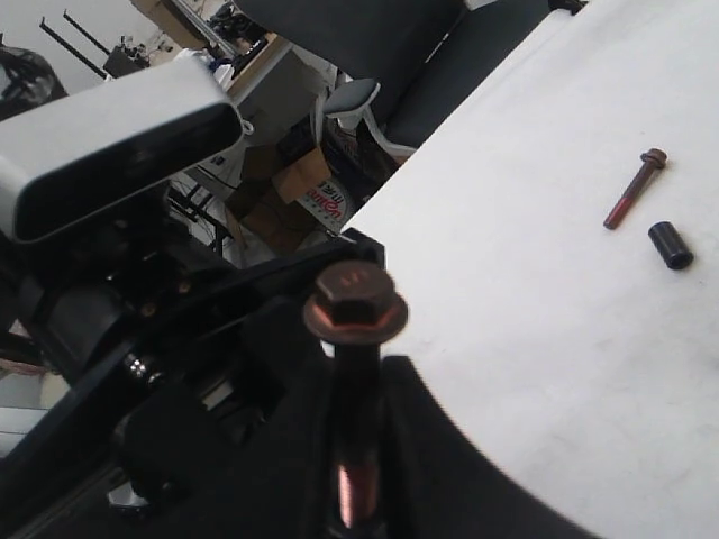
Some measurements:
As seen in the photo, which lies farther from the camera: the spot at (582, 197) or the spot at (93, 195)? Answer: the spot at (582, 197)
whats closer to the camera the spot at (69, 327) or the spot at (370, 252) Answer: the spot at (69, 327)
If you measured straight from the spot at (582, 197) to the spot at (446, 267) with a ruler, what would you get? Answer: 14.3 centimeters
